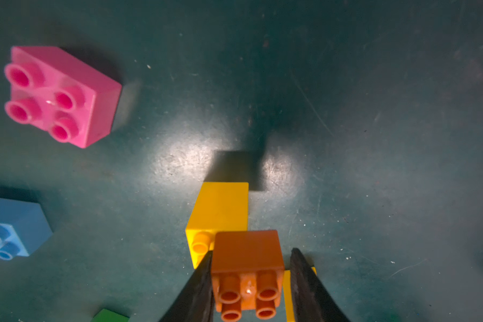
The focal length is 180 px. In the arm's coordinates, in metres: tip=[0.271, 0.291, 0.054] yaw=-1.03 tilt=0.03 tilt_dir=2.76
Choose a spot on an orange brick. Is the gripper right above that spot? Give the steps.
Orange brick: at (247, 271)
Going straight down, the gripper lands at: (249, 261)
Offset right in the image ≈ 0.000 m
Offset up in the image ≈ 0.015 m (as if seen from straight overhead; perspective puts the point's pixel below the landing spot)
Image right, in the arm's axes = (cos(yaw), sin(yaw)) = (cos(-1.03), sin(-1.03)) = (0.515, -0.857)
Image up, in the arm's axes = (-sin(yaw), cos(yaw)) = (0.857, 0.515)
Move = offset right * image right + offset up * image up = 0.000 * (0.515, -0.857) + 0.015 * (0.857, 0.515) = (0.013, 0.008) m
New position = tip + move = (0.271, 0.291) + (0.013, 0.008) = (0.284, 0.299) m
Distance to move = sqrt(0.013^2 + 0.008^2) = 0.015 m
Lined up (within 0.02 m)? 0.015 < 0.02, so yes
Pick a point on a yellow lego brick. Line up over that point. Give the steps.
Yellow lego brick: at (220, 211)
Going straight down, the gripper lands at: (249, 261)
Offset right in the image ≈ -0.016 m
Offset up in the image ≈ 0.016 m
Image right, in the arm's axes = (cos(yaw), sin(yaw)) = (cos(-1.03), sin(-1.03)) = (0.515, -0.857)
Image up, in the arm's axes = (-sin(yaw), cos(yaw)) = (0.857, 0.515)
Move = offset right * image right + offset up * image up = -0.016 * (0.515, -0.857) + 0.016 * (0.857, 0.515) = (0.005, 0.022) m
New position = tip + move = (0.271, 0.291) + (0.005, 0.022) = (0.276, 0.313) m
Distance to move = sqrt(0.005^2 + 0.022^2) = 0.023 m
Already lined up (within 0.02 m)? 0.023 >= 0.02, so no
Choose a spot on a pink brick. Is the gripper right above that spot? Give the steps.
Pink brick: at (64, 97)
Going straight down, the gripper lands at: (249, 261)
Offset right in the image ≈ -0.083 m
Offset up in the image ≈ 0.073 m
Image right, in the arm's axes = (cos(yaw), sin(yaw)) = (cos(-1.03), sin(-1.03)) = (0.515, -0.857)
Image up, in the arm's axes = (-sin(yaw), cos(yaw)) = (0.857, 0.515)
Move = offset right * image right + offset up * image up = -0.083 * (0.515, -0.857) + 0.073 * (0.857, 0.515) = (0.020, 0.109) m
New position = tip + move = (0.271, 0.291) + (0.020, 0.109) = (0.291, 0.400) m
Distance to move = sqrt(0.020^2 + 0.109^2) = 0.111 m
Lined up (within 0.02 m)? 0.111 >= 0.02, so no
